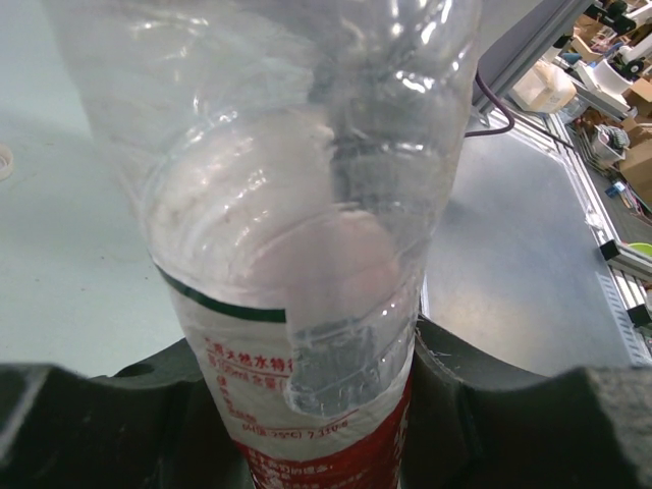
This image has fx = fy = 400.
* **the point at [483, 474] depth estimate:** 5.7 centimeters.
* **straight-line distance the point at [577, 304] to the point at [588, 364]:** 9.3 centimeters.
* **the point at [41, 89] depth from viewpoint:** 35.1 centimeters.
* **closer: the point at [72, 396] or the point at [588, 364]:** The point at [72, 396].
